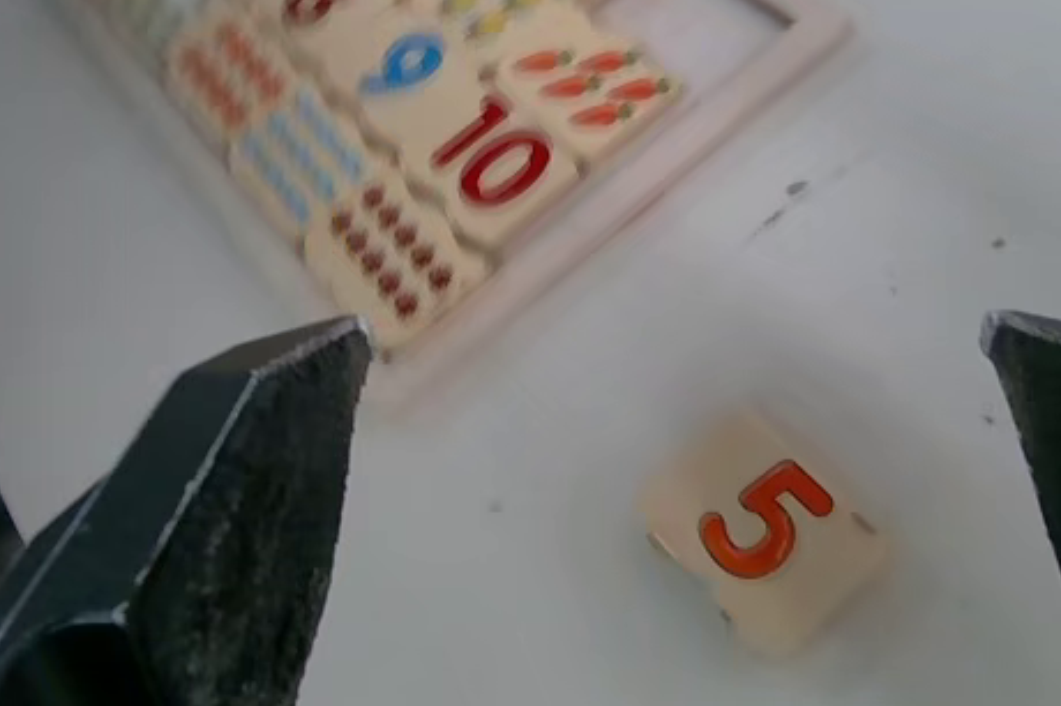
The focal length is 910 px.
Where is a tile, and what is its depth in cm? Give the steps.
Pixel: (753, 511)
Edge pixels: (691, 446), (838, 610)
Size in pixels = sqrt((838 - 691)^2 + (610 - 446)^2) = 220 px
Physical size: about 3.6 cm
Distance from the camera = focal length * physical size / size in pixels = 910 * 3.6 / 220 = 14.9 cm
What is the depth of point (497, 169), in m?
0.191
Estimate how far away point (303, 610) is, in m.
0.080
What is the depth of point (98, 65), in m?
0.237
